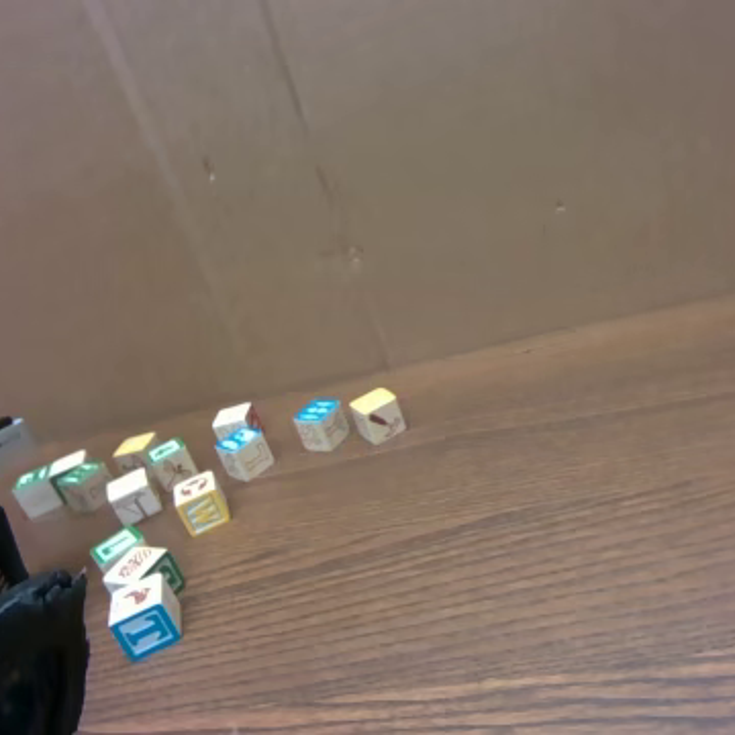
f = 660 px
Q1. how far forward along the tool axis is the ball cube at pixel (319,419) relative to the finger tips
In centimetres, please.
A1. 38.9 centimetres or so.

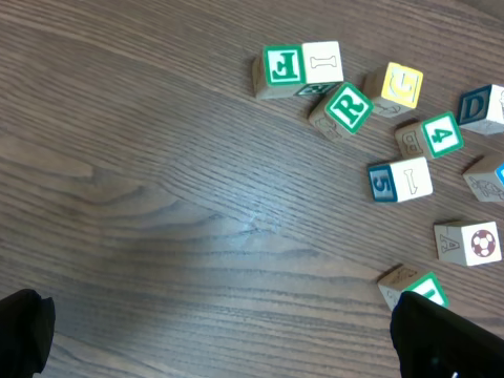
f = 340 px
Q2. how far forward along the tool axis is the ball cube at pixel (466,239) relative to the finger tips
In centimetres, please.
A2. 14.6 centimetres or so.

